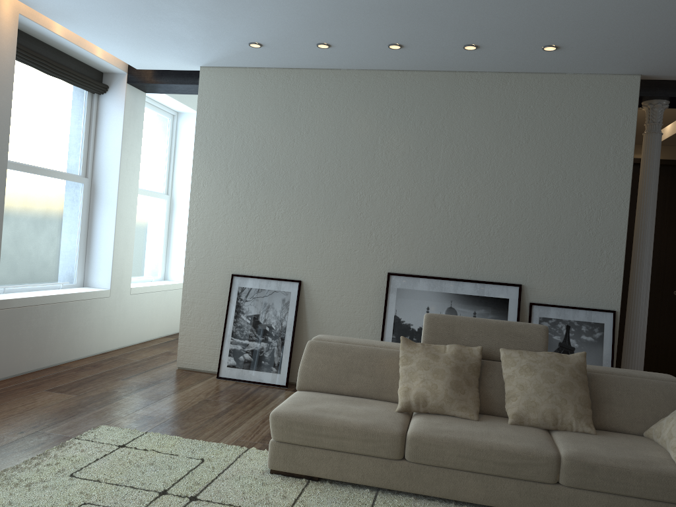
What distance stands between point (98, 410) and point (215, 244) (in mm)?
1989

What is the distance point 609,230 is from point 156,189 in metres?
5.52

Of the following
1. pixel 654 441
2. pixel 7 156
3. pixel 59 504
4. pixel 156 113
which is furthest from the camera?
pixel 156 113

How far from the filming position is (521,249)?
16.9 feet

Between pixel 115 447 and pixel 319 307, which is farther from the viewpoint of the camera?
pixel 319 307

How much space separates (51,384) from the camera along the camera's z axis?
4856 millimetres

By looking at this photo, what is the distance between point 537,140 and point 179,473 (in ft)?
12.8

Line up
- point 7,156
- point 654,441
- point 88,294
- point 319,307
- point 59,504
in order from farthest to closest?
point 88,294
point 319,307
point 7,156
point 654,441
point 59,504

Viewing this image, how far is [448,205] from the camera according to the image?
5276mm

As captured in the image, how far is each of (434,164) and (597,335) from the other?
203 cm

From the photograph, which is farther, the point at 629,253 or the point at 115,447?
the point at 629,253

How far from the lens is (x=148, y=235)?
758cm

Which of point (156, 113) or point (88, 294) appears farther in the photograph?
point (156, 113)

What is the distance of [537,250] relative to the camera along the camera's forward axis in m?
5.11

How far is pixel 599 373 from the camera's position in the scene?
3.65m

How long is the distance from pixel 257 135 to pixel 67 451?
331cm

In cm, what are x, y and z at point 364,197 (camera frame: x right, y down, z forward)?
(24, -52, 544)

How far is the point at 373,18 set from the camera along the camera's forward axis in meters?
4.23

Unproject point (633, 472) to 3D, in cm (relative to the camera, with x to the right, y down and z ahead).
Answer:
(147, 109, 290)

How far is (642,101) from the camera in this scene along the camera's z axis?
17.6 ft

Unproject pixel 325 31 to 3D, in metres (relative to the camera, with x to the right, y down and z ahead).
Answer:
(-0.10, -1.73, 4.56)

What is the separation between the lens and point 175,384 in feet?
17.0

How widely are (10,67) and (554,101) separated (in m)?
4.52
